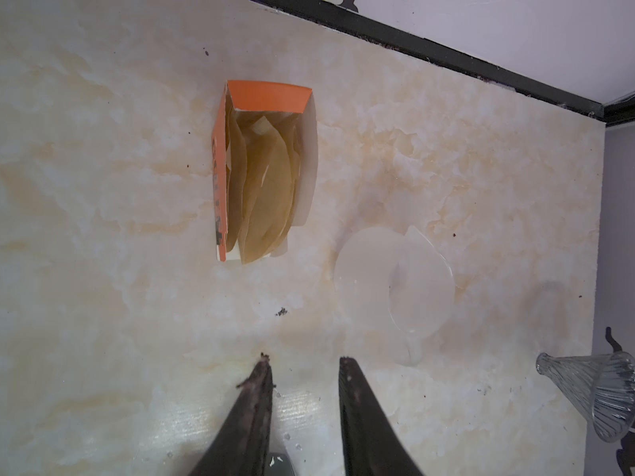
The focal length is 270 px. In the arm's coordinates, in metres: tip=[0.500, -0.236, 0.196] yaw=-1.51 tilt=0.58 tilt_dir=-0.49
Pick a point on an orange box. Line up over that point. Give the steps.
Orange box: pixel (250, 95)
Spot straight below the gripper: (242, 285)
Gap right in the picture ≈ -0.008 m (measured in the arm's xy plane; from this camera angle, the point appears right of the landing spot)
Gap up in the picture ≈ 0.124 m
Picture right, in the arm's axes = (cos(yaw), sin(yaw)) = (cos(-1.51), sin(-1.51)) = (0.061, -0.998)
Picture up, in the arm's axes = (-sin(yaw), cos(yaw)) = (0.998, 0.061)
Move = gap right · picture right + gap up · picture up = -0.008 · (0.061, -0.998) + 0.124 · (0.998, 0.061) = (0.123, 0.016) m
Target = tip + move = (0.500, -0.236) + (0.123, 0.016) = (0.623, -0.220) m
Length of the move = √(0.123² + 0.016²) = 0.124 m
Lined up before the move (within 0.02 m)? 0.124 ≥ 0.02, so no
